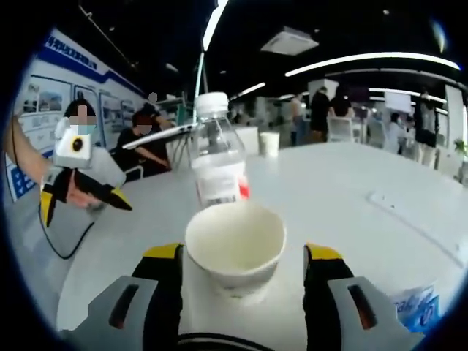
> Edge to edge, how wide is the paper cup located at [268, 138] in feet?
0.2 feet
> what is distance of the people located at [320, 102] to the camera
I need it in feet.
8.5 feet
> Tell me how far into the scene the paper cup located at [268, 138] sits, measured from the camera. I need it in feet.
1.8 feet
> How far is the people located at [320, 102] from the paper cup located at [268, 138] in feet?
9.7 feet
